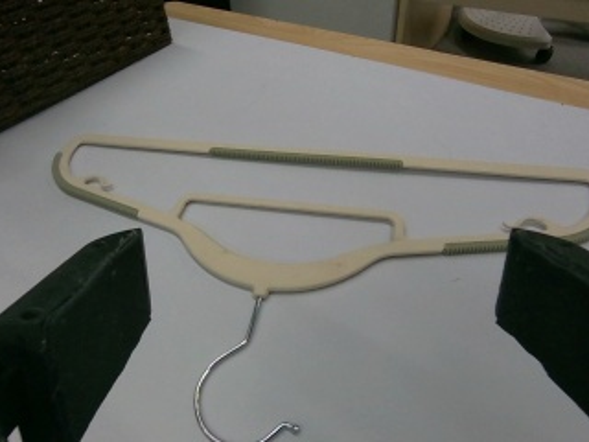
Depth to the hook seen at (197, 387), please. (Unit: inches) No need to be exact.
~8 in
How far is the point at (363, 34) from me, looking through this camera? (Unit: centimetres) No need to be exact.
~148 cm
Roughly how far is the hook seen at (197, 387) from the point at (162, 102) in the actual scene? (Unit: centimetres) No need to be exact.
~29 cm
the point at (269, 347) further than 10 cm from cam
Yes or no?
yes
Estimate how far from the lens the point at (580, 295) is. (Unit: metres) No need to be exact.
~0.07 m
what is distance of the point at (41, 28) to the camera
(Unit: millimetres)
~357 mm
